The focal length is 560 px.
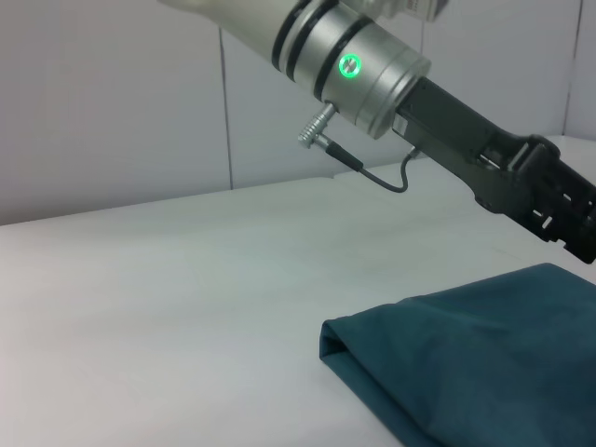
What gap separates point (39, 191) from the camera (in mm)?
863

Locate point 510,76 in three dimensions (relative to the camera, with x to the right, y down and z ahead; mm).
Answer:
(426, -306, 1169)

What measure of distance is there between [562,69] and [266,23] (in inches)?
39.80

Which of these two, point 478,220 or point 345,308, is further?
point 478,220

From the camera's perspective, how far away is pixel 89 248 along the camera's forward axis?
0.733 metres

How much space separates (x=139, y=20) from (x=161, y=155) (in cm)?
20.6

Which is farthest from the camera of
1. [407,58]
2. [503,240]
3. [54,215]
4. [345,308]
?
[54,215]

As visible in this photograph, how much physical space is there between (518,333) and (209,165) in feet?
2.007

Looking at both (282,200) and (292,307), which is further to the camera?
(282,200)

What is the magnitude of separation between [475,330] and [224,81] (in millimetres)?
604

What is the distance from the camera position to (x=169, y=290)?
0.614 meters

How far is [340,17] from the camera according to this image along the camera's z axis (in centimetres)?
39.7

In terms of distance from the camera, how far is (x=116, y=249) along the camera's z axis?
72.8cm

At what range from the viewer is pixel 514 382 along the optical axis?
43.1 cm

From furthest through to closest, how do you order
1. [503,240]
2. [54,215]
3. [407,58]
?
[54,215] > [503,240] > [407,58]

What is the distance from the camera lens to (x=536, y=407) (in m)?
0.403

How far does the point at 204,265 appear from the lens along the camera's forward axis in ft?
2.200

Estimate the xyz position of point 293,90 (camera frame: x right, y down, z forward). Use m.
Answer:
(-0.017, -0.234, 0.981)

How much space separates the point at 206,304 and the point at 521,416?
1.036ft

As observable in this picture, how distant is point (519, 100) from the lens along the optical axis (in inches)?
47.21

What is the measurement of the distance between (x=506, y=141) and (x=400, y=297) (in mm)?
239

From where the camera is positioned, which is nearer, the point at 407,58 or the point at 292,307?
the point at 407,58

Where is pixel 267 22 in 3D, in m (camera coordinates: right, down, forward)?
(-0.025, -0.144, 0.404)
